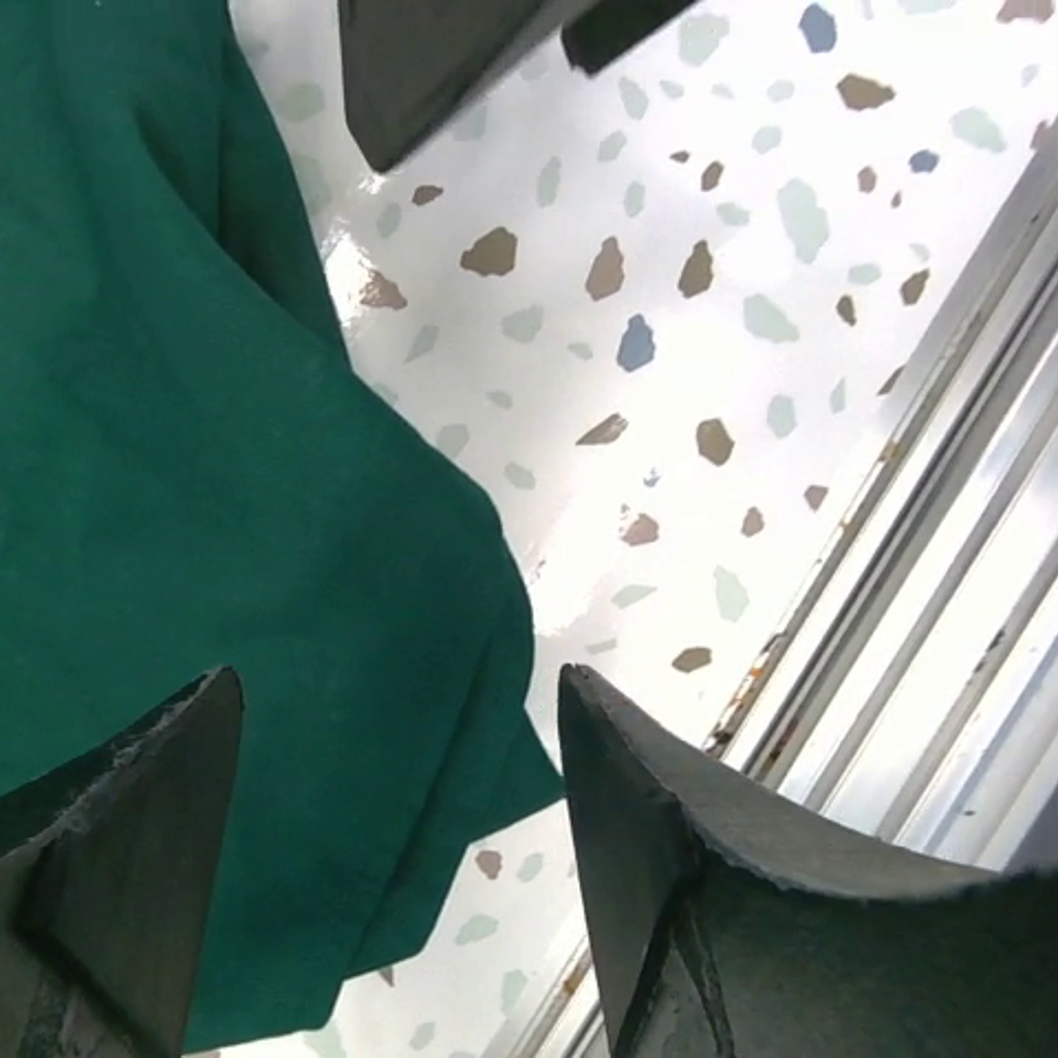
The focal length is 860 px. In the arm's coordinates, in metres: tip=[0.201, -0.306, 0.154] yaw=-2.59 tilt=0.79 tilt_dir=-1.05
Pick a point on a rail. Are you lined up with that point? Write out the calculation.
Rail: at (964, 596)
Where the gripper would land, going straight down: (403, 614)
Error right in the picture ≈ 0.197 m
Error up in the picture ≈ -0.004 m
Picture right, in the arm's axes = (cos(yaw), sin(yaw)) = (cos(-2.59), sin(-2.59)) = (-0.852, -0.524)
Picture up, in the arm's axes = (-sin(yaw), cos(yaw)) = (0.524, -0.852)
Move = error right × picture right + error up × picture up = 0.197 × (-0.852, -0.524) + (-0.004) × (0.524, -0.852) = (-0.170, -0.100) m
Goal = tip + move = (0.201, -0.306) + (-0.170, -0.100) = (0.031, -0.406) m
Length of the move = √((-0.170)² + (-0.100)²) = 0.197 m
Lined up (within 0.02 m)? 0.197 ≥ 0.02, so no
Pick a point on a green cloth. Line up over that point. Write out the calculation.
Green cloth: at (60, 419)
Where the gripper would land, going straight down: (403, 614)
Error right in the picture ≈ -0.086 m
Error up in the picture ≈ 0.049 m
Picture right, in the arm's axes = (cos(yaw), sin(yaw)) = (cos(-2.59), sin(-2.59)) = (-0.852, -0.524)
Picture up, in the arm's axes = (-sin(yaw), cos(yaw)) = (0.524, -0.852)
Move = error right × picture right + error up × picture up = -0.086 × (-0.852, -0.524) + 0.049 × (0.524, -0.852) = (0.099, 0.003) m
Goal = tip + move = (0.201, -0.306) + (0.099, 0.003) = (0.300, -0.303) m
Length of the move = √(0.099² + 0.003²) = 0.099 m
Lined up before the move (within 0.02 m)? 0.099 ≥ 0.02, so no
